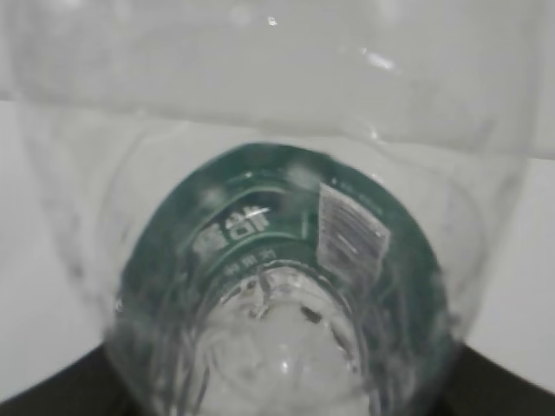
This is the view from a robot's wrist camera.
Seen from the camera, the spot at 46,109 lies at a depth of 558 millimetres.
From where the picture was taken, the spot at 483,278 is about 368 millimetres away.
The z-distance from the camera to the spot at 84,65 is 544 millimetres.
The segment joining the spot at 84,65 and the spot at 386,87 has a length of 376 millimetres.
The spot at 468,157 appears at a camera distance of 505 millimetres.
